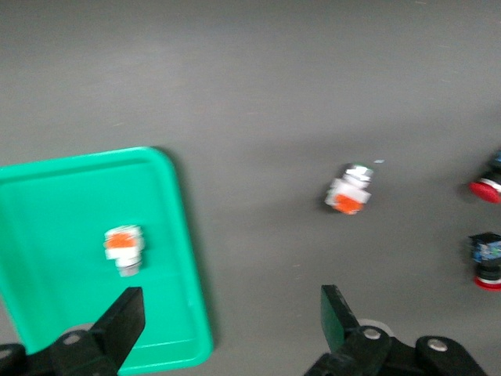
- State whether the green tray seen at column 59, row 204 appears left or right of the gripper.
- left
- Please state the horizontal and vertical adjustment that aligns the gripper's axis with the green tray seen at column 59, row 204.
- 249 millimetres to the left, 24 millimetres up
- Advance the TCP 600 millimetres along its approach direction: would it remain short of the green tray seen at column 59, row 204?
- nope
